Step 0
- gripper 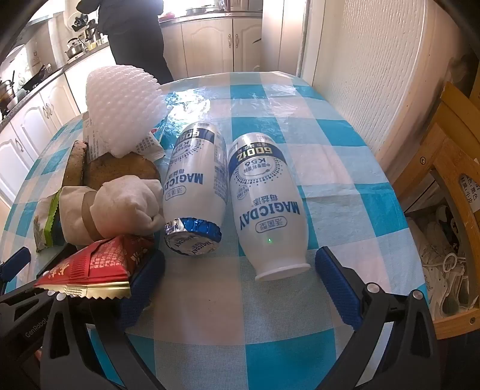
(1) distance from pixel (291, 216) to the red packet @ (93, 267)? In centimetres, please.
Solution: 9.4 cm
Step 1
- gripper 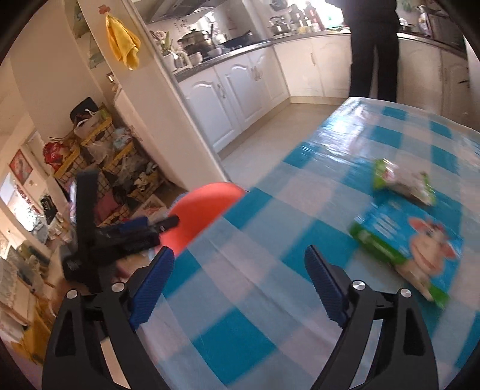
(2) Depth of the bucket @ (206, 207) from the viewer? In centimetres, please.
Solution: 44.9 cm
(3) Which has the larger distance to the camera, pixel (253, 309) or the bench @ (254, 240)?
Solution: the bench @ (254, 240)
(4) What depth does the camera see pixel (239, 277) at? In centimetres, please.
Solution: 16.3 cm
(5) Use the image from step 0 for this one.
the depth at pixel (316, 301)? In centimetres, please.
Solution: 9.1 cm
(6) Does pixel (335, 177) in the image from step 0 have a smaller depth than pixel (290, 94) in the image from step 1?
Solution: yes
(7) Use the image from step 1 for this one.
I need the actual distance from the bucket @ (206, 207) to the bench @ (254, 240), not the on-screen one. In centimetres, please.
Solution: 28.0 cm
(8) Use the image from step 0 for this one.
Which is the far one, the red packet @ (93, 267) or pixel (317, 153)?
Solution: pixel (317, 153)
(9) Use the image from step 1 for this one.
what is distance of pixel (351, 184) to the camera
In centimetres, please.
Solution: 18.8 cm
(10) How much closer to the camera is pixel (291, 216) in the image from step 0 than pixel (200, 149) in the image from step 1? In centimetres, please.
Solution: 95.3 cm
